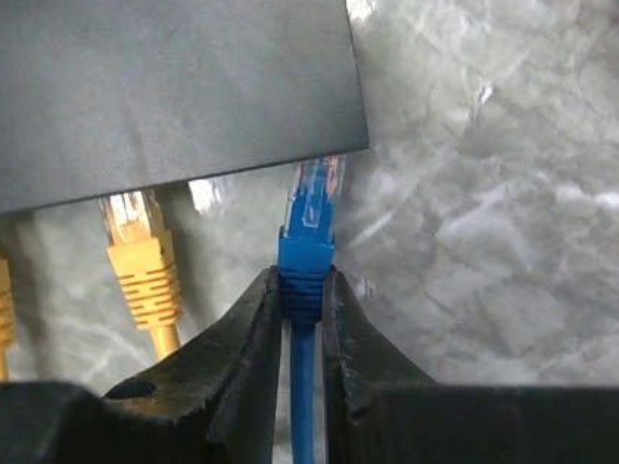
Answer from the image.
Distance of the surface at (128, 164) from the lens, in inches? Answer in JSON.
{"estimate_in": 4.9}
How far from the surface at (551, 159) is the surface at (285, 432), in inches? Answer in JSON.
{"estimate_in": 4.0}
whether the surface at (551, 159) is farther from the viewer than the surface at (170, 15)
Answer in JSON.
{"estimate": true}
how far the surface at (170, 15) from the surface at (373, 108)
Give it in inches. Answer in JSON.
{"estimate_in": 2.0}
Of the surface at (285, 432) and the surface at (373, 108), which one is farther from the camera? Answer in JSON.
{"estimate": "surface at (285, 432)"}
